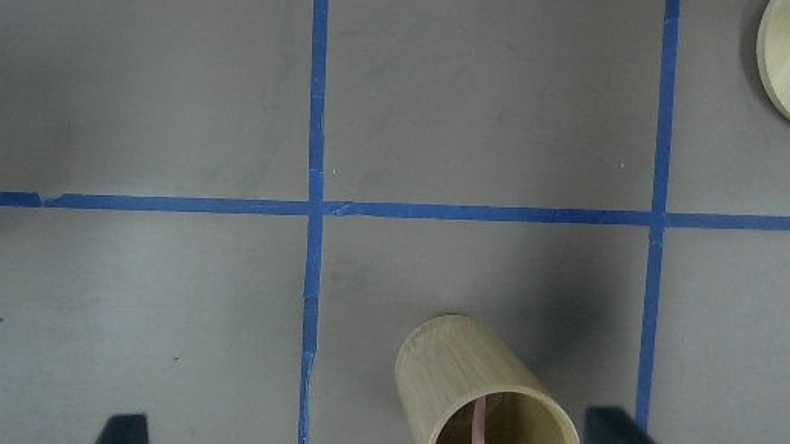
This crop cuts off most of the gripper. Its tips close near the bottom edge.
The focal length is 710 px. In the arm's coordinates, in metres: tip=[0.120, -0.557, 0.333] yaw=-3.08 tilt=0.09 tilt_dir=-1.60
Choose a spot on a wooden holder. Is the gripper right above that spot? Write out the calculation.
Wooden holder: at (454, 361)
Going straight down, the gripper lands at: (325, 242)
Gap right in the image ≈ 0.072 m
Gap up in the image ≈ -0.063 m
Image right, in the arm's axes = (cos(yaw), sin(yaw)) = (cos(-3.08), sin(-3.08)) = (-0.998, -0.062)
Image up, in the arm's axes = (-sin(yaw), cos(yaw)) = (0.062, -0.998)
Move = gap right × image right + gap up × image up = 0.072 × (-0.998, -0.062) + (-0.063) × (0.062, -0.998) = (-0.076, 0.058) m
Target = tip + move = (0.120, -0.557) + (-0.076, 0.058) = (0.044, -0.499) m
Length of the move = √((-0.076)² + 0.058²) = 0.096 m
Lined up (within 0.02 m)? 0.096 ≥ 0.02, so no
